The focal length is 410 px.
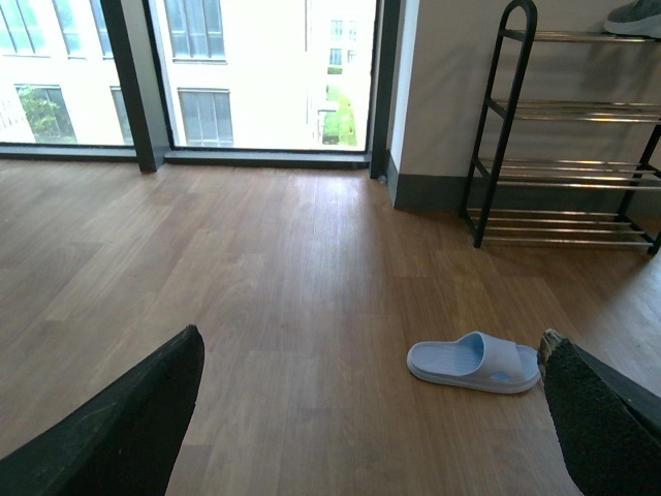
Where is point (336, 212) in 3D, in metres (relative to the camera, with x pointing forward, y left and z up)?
(1.290, -0.019, 0.129)

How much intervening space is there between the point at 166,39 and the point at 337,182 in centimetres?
90.2

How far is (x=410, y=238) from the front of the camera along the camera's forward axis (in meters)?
1.162

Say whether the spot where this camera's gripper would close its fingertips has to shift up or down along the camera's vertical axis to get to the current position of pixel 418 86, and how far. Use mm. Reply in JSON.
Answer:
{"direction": "up", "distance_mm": 486}

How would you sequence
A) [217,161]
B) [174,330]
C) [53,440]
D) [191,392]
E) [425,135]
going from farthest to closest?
1. [217,161]
2. [425,135]
3. [174,330]
4. [191,392]
5. [53,440]

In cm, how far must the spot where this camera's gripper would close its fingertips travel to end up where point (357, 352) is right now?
69.7

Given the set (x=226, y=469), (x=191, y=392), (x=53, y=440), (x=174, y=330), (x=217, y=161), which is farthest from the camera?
(x=217, y=161)

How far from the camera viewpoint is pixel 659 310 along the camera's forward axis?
89.3 cm

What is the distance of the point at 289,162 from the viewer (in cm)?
166.0

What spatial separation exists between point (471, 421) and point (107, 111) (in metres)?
1.849

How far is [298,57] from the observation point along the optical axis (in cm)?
164.6

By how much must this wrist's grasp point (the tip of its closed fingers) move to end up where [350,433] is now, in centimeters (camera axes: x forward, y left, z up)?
(53.8, -2.3, -25.8)

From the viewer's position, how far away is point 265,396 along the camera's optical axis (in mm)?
693

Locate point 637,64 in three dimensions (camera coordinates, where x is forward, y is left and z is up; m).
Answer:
(1.074, -0.808, 0.497)

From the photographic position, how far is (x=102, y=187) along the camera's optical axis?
1.432m

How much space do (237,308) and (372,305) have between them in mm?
291

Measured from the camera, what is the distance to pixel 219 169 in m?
1.596

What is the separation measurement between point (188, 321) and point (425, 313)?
49.2 cm

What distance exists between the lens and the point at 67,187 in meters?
1.437

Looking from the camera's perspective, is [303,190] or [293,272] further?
[303,190]

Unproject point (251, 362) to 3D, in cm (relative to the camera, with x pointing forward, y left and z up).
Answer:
(75.5, 14.4, -19.9)

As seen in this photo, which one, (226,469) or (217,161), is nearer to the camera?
(226,469)

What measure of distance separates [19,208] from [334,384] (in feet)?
3.927

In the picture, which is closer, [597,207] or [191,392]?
[191,392]

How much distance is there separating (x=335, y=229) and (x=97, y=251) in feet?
2.087

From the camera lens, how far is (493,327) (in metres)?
0.843

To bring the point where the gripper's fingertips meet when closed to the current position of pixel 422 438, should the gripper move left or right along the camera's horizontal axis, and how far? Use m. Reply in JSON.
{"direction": "right", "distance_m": 0.135}
